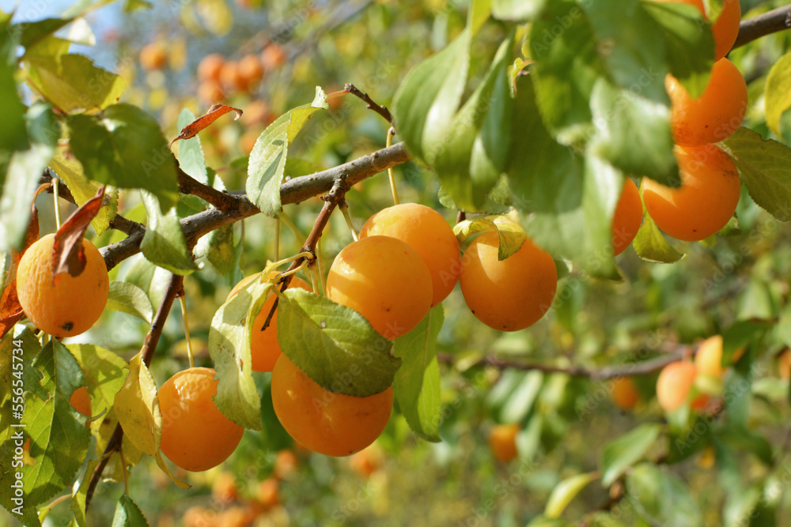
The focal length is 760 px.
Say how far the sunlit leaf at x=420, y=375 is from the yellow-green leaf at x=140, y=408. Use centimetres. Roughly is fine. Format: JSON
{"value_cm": 9}
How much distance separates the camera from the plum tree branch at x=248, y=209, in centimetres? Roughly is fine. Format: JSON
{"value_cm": 23}
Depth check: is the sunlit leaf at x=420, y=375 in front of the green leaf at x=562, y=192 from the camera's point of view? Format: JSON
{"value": false}
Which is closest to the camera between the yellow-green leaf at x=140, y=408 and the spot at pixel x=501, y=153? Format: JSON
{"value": "spot at pixel x=501, y=153"}
